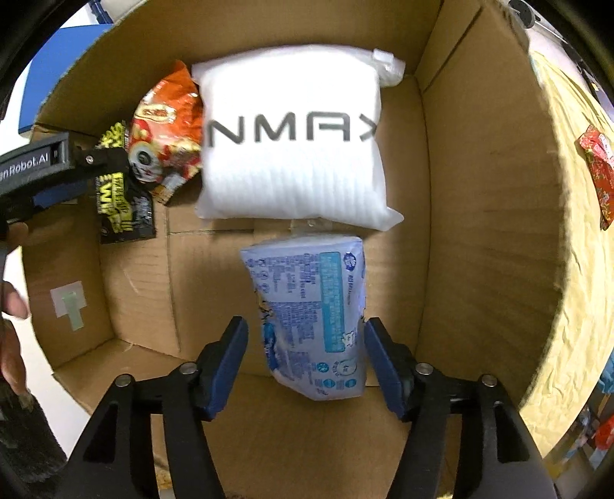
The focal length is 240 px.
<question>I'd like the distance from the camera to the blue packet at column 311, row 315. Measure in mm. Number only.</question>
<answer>123</answer>
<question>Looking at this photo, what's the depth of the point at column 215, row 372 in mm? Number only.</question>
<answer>72</answer>
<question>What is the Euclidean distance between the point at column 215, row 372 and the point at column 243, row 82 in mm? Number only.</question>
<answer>127</answer>
